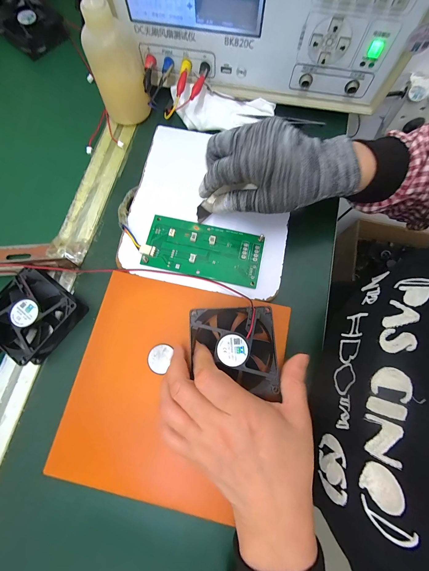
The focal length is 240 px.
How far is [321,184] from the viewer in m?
0.223

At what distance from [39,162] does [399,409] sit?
0.669 m

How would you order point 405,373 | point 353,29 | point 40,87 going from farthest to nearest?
1. point 40,87
2. point 353,29
3. point 405,373

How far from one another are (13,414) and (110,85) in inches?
15.67

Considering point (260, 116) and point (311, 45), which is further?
point (260, 116)

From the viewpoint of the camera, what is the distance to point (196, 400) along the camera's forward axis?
0.608 feet

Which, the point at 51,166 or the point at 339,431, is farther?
the point at 51,166

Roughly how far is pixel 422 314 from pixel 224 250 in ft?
0.611

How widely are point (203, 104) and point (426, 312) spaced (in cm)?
35.7

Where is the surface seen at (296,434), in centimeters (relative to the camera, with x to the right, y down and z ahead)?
(6.3, 11.4, 18.7)

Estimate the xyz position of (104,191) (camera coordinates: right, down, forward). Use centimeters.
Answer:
(-14.7, -12.6, 32.4)

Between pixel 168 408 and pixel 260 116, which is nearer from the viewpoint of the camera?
pixel 168 408

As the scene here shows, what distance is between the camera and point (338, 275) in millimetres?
794

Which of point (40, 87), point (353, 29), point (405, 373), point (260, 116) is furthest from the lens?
point (40, 87)

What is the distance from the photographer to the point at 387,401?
0.172 m

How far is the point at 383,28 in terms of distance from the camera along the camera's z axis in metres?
0.255

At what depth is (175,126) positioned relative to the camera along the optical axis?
32.9 centimetres

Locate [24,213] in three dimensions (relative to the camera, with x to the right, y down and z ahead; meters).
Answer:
(-0.387, -0.147, 0.495)

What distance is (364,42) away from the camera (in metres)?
0.269

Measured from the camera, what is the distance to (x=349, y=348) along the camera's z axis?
21.9 cm

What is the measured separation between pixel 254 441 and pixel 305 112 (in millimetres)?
400

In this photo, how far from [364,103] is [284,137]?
205 millimetres

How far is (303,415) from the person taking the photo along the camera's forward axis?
196 millimetres
